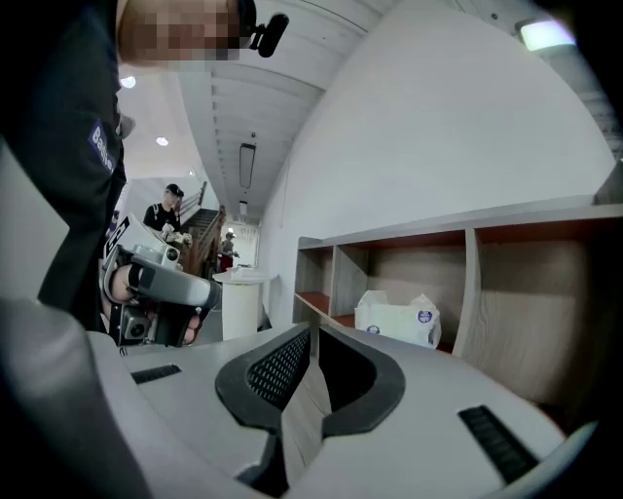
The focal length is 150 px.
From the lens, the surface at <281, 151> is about 82.5 inches away.
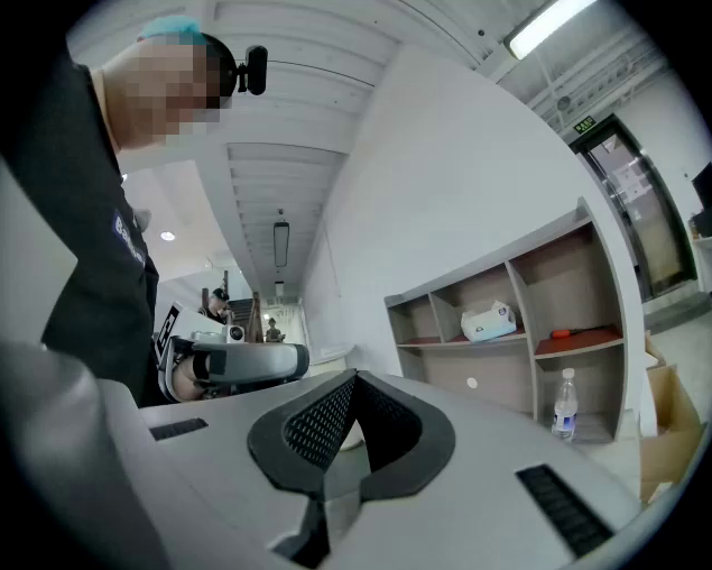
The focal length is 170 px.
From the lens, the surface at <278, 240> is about 87.1 inches away.
